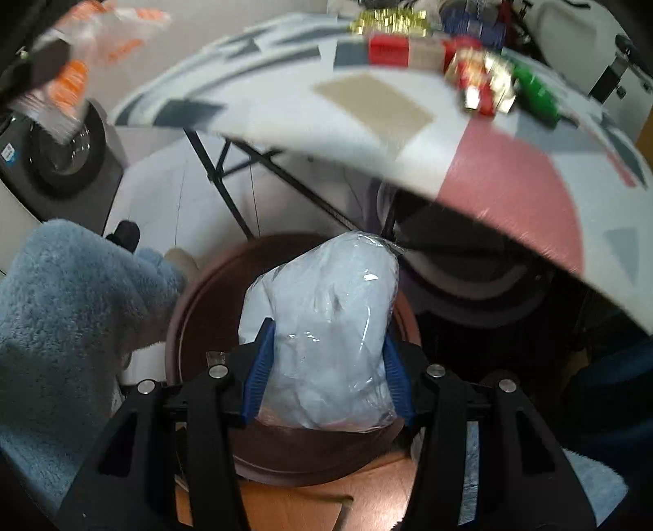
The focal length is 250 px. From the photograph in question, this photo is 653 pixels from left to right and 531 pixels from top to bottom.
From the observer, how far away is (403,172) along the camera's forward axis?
108 mm

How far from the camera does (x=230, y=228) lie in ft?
2.393

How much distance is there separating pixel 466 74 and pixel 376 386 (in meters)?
0.192

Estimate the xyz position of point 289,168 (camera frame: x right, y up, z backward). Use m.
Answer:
(-0.132, 0.325, -0.826)

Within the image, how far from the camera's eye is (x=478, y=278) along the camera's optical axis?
1.196ft

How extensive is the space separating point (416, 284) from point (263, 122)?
1.143 ft

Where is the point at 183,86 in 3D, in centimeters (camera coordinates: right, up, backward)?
(-16.8, 20.5, -20.4)

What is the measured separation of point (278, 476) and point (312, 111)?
0.955 feet

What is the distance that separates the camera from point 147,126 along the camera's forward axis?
0.625 ft

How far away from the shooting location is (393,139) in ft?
0.367

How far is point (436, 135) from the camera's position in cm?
10.9

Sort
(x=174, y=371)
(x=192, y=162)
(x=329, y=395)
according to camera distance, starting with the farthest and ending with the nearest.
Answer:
(x=192, y=162) → (x=174, y=371) → (x=329, y=395)

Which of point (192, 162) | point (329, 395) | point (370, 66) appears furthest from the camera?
point (192, 162)

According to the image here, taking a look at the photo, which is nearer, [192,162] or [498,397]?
[498,397]

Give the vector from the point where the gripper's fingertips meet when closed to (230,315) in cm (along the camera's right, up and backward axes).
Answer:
(-12.4, -3.1, -17.0)

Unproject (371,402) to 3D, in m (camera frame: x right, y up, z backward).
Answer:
(0.021, -0.066, -0.105)

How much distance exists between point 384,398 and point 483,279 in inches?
13.81

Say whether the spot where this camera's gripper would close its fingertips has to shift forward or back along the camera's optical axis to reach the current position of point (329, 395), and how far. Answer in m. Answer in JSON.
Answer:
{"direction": "back", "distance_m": 0.023}

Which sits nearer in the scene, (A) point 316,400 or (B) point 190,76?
(A) point 316,400

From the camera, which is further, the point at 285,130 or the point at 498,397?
the point at 285,130

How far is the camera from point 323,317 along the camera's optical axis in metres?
0.116

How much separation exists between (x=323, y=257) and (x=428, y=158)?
0.241 feet

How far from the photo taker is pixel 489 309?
35.3cm

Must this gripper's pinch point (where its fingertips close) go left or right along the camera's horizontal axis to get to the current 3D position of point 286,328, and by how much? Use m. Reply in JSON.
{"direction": "left", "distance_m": 0.021}

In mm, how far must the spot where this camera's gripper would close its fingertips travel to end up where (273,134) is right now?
116

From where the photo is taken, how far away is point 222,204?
782 millimetres

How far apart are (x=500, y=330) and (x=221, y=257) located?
19.29 inches
